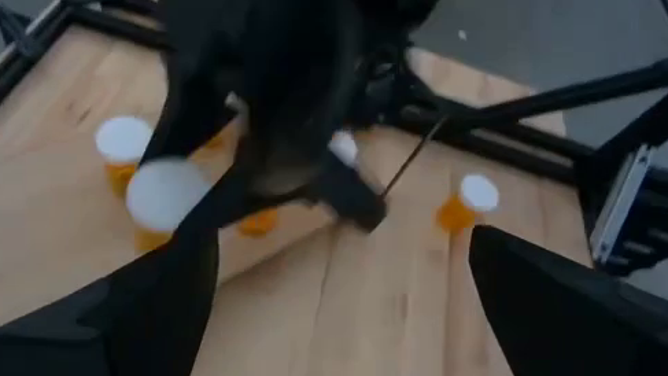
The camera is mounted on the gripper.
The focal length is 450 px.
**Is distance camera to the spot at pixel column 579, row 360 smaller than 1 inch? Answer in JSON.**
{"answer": false}

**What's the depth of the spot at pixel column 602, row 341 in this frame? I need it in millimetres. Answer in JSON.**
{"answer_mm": 70}

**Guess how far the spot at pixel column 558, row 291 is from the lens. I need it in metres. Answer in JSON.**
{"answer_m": 0.078}

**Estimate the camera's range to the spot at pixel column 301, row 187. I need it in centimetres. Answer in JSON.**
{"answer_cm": 20.0}

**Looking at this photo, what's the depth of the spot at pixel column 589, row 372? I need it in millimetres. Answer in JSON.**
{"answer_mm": 73}

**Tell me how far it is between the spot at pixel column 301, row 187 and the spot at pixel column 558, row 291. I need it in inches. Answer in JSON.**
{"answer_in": 5.3}

